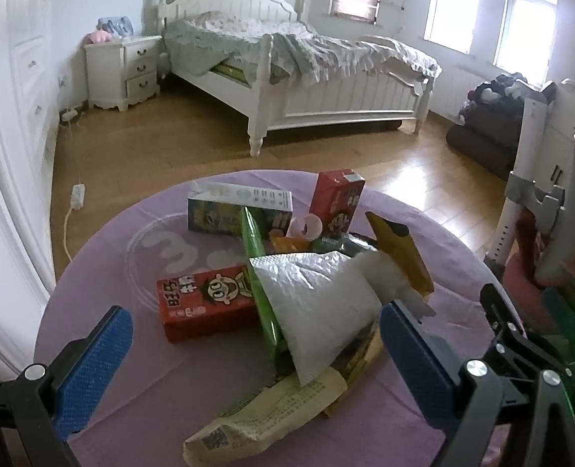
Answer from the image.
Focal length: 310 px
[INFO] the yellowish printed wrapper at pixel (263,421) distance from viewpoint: 16.9 centimetres.
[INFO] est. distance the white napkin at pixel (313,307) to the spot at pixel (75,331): 20.9 centimetres.
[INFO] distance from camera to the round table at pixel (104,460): 14.5 centimetres.
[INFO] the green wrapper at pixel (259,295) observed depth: 21.8 centimetres.
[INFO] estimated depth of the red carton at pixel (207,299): 23.3 centimetres.
